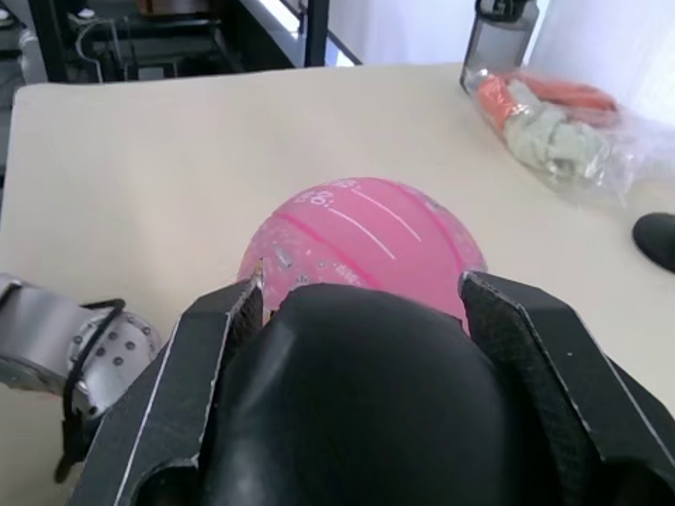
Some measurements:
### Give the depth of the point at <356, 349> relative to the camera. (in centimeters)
about 6.6 centimeters

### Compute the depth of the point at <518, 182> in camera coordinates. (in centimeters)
about 68.5 centimeters

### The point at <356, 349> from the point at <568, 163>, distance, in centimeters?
about 67.1 centimeters

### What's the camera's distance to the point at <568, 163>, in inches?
about 26.3 inches

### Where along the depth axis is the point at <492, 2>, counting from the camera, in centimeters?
about 79.0 centimeters

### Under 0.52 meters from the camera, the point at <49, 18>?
no

